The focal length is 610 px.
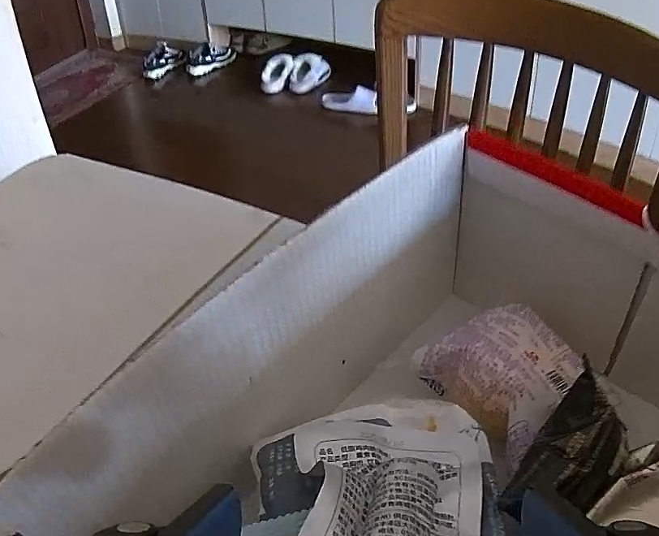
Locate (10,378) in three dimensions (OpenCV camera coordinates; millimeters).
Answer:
(-188, 59, 317)

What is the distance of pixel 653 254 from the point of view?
0.23 meters

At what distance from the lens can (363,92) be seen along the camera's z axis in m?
2.08

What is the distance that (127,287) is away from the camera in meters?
0.37

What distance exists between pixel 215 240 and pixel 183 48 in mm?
2478

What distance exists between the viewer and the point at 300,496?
19.9cm

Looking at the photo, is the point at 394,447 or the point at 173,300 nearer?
the point at 394,447

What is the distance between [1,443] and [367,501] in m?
0.22

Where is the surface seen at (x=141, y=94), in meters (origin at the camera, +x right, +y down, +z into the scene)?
(-0.781, -0.731, 2.377)

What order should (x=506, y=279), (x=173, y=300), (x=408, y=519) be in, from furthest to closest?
(x=173, y=300) > (x=506, y=279) > (x=408, y=519)

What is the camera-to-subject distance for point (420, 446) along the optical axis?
21.9 centimetres

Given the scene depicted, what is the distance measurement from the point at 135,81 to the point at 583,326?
2.55m

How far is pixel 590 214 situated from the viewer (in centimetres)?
24.5

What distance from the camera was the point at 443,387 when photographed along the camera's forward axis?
255mm

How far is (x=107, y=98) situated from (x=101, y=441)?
2501mm

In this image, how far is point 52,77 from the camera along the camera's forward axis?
260.7cm

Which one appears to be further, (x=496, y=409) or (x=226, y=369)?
(x=496, y=409)

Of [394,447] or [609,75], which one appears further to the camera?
[609,75]

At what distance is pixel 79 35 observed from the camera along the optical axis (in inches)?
108.76

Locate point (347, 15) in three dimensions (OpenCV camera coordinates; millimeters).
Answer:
(49, -893, 2020)

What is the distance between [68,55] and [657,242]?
311.5 centimetres

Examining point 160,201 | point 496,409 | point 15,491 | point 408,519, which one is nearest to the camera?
point 15,491

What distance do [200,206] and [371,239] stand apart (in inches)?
8.23
